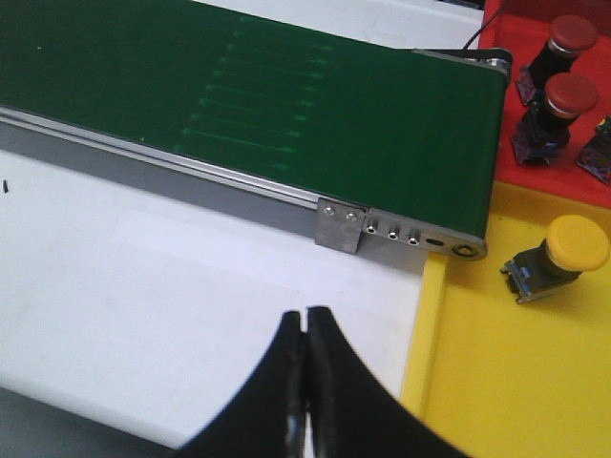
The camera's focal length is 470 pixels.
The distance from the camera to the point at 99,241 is 37.1 cm.
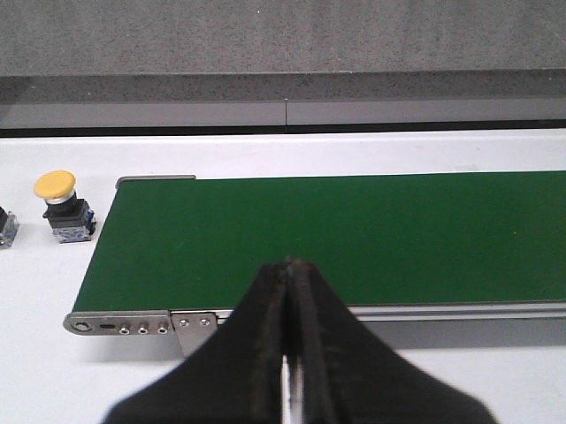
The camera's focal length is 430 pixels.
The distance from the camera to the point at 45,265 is 44.8 cm.
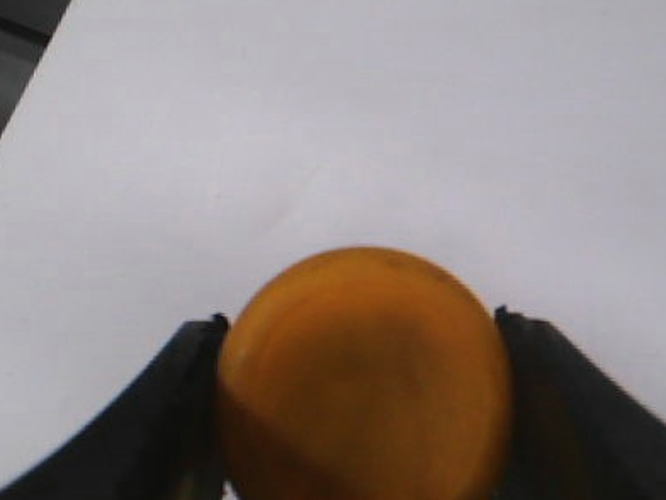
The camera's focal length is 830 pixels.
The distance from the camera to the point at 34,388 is 18.7 cm.
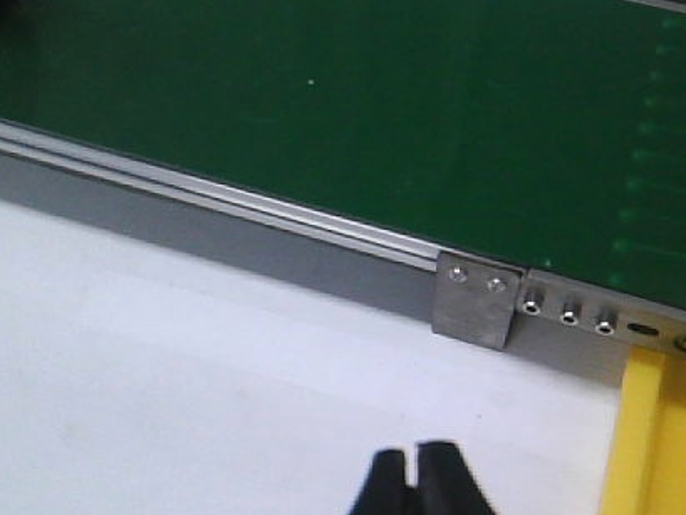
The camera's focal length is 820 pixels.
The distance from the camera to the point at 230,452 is 34.9 cm.
